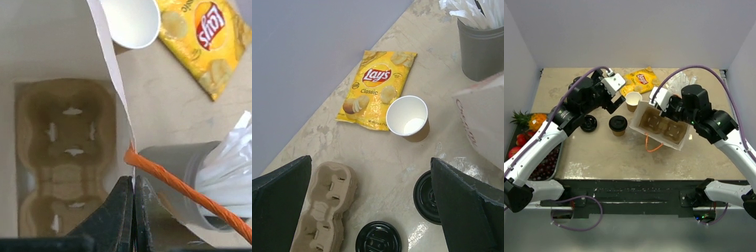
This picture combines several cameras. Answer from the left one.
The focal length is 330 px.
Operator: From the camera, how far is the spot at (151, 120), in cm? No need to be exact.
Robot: Approximately 52cm.
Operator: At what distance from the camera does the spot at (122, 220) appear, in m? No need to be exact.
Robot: The camera is 0.09m from the spot at (122, 220).
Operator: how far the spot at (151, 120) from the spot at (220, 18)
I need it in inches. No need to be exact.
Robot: Estimated: 9in.
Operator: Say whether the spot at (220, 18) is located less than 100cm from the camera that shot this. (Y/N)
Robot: Y.
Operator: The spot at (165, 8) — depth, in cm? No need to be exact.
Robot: That's 52cm.
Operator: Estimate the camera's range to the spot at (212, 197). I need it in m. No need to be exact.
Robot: About 0.36m from the camera.
